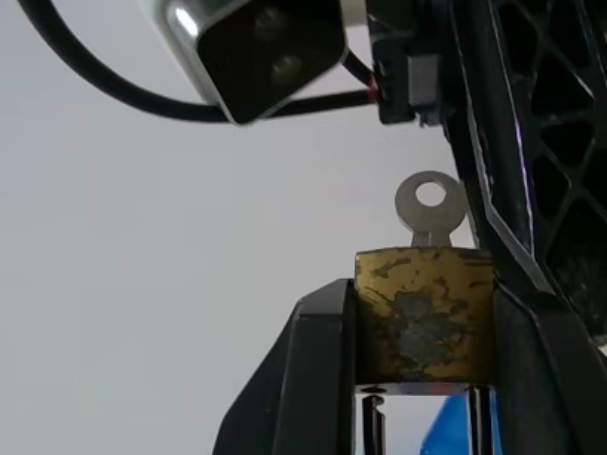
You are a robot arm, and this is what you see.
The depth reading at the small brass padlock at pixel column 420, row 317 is 0.091 meters.
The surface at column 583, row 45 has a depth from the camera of 0.099 meters.
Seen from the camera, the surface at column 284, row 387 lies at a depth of 0.068 meters.
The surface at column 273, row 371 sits 0.074 meters from the camera.
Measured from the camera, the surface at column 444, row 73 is 0.127 meters away.
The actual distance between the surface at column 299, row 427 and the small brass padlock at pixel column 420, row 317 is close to 0.035 meters.
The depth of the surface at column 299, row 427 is 0.063 meters.
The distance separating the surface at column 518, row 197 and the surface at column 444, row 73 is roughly 0.043 meters.
